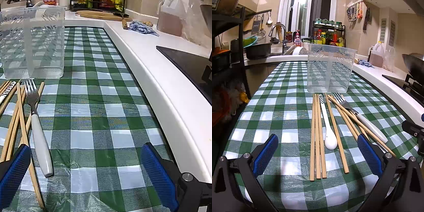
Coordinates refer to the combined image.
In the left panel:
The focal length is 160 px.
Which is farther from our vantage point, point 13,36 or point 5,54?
point 5,54

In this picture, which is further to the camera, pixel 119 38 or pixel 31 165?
pixel 119 38

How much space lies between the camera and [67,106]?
259 millimetres

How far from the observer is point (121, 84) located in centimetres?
33.4

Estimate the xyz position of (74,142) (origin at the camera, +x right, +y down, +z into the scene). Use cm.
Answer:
(-4.2, 5.0, 20.4)

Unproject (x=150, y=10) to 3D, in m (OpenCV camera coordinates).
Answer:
(0.285, -0.559, 0.783)

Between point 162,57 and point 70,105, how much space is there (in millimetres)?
265

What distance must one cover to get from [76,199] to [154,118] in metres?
0.184

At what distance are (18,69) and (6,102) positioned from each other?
0.332 ft

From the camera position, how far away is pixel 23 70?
0.987ft

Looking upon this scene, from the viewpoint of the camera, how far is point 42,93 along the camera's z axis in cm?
27.7

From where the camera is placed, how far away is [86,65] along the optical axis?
0.387 meters

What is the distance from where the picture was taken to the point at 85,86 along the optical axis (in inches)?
12.23

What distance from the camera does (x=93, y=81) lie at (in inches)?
13.01

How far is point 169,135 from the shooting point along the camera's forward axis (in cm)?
20.0

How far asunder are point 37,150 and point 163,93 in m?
0.194

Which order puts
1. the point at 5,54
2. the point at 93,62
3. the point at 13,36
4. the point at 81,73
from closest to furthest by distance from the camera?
the point at 13,36, the point at 5,54, the point at 81,73, the point at 93,62

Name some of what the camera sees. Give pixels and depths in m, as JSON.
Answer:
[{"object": "white-handled fork", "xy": [39, 139], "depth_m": 0.189}]
